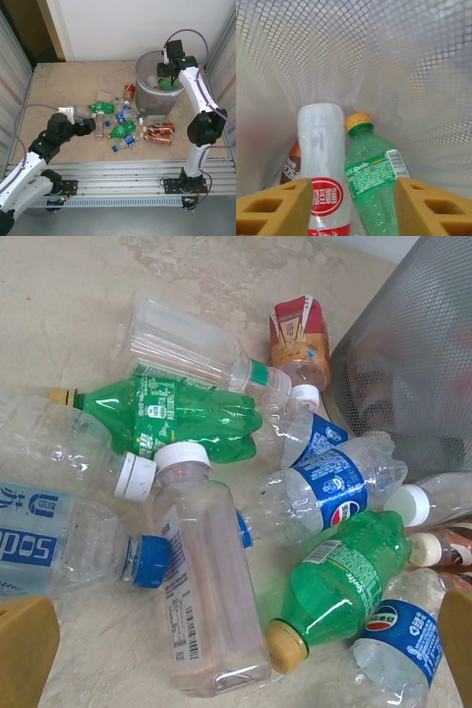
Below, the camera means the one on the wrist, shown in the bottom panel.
What's the along-axis gap between the gripper tips and the green Sprite bottle near column 353, row 575? Use a full sentence. Answer: The green Sprite bottle near column 353, row 575 lies ahead of the gripper tips, along the gripper axis, by 13.8 cm.
sideways move needed to align with the green Sprite bottle near column 353, row 575? Use a full sentence. Answer: The side-to-side move that centers the gripper on the green Sprite bottle near column 353, row 575 is 7.7 cm to the right.
